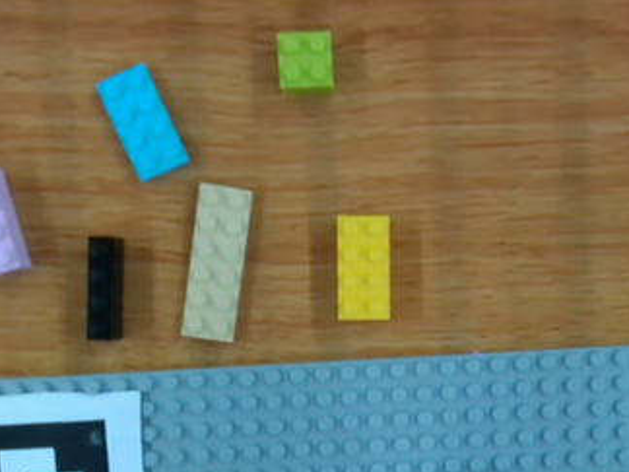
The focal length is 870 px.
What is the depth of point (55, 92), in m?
0.272
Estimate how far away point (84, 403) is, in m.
0.276
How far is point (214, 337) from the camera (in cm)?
27.4
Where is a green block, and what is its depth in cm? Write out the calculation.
Position in the image: (307, 51)
Endpoints: (278, 62), (332, 62)
Span in the image = 332 − 278 = 54 px
Physical span ≈ 1.6 cm
Depth = focal length × physical span ÷ span in the image = 870 × 1.6 ÷ 54 = 25.8 cm
